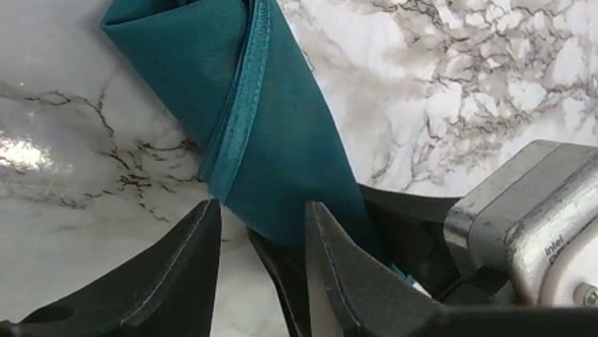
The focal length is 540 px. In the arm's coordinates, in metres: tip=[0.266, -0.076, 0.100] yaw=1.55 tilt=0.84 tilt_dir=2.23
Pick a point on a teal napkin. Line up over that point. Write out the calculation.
Teal napkin: pixel (194, 15)
Going straight down, the gripper lands at: (122, 129)
Error right in the picture ≈ 0.017 m
Error up in the picture ≈ 0.045 m
Picture right, in the arm's axes = (cos(yaw), sin(yaw)) = (cos(1.55), sin(1.55)) = (0.021, 1.000)
Picture up, in the arm's axes = (-sin(yaw), cos(yaw)) = (-1.000, 0.021)
Move = error right × picture right + error up × picture up = 0.017 × (0.021, 1.000) + 0.045 × (-1.000, 0.021) = (-0.045, 0.018) m
Target = tip + move = (0.266, -0.076) + (-0.045, 0.018) = (0.221, -0.058) m
Length of the move = √((-0.045)² + 0.018²) = 0.048 m
Lined up before moving (within 0.02 m)? 0.048 ≥ 0.02, so no
